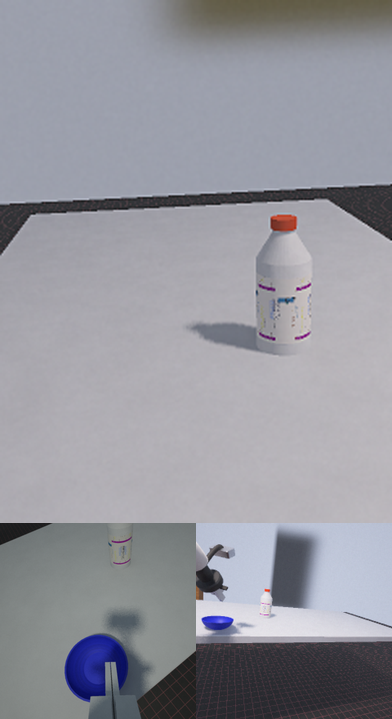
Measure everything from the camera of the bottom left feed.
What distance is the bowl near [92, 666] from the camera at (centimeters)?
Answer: It's roughly 25.2 cm from the lens.
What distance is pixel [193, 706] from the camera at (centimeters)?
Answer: It's roughly 66.7 cm from the lens.
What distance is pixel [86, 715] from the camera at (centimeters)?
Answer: It's roughly 21.8 cm from the lens.
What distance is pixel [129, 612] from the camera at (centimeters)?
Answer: It's roughly 30.2 cm from the lens.
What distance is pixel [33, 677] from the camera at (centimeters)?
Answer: It's roughly 26.7 cm from the lens.
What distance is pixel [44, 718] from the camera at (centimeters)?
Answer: It's roughly 22.9 cm from the lens.
